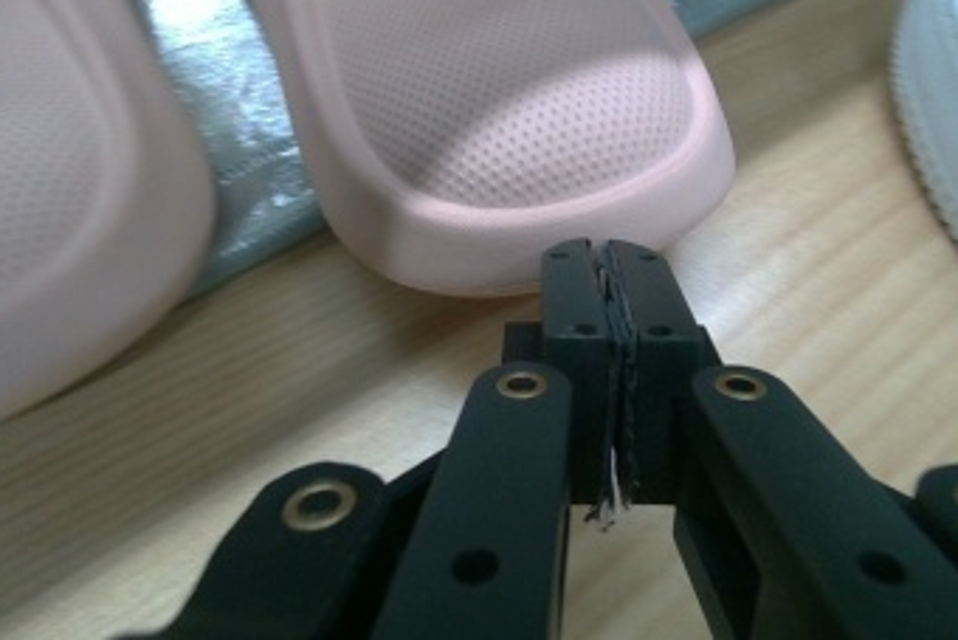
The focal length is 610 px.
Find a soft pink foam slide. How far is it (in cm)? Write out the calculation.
Pixel: (505, 105)
Endpoints: (297, 129), (725, 129)
Apparent span = 725 − 297 = 428 px
Real span ≈ 8.5 cm
Depth = focal length × real span / apparent span = 610 × 8.5 / 428 = 12.1 cm
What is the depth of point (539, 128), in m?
0.11
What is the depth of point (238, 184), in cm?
15.2
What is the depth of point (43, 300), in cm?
10.0
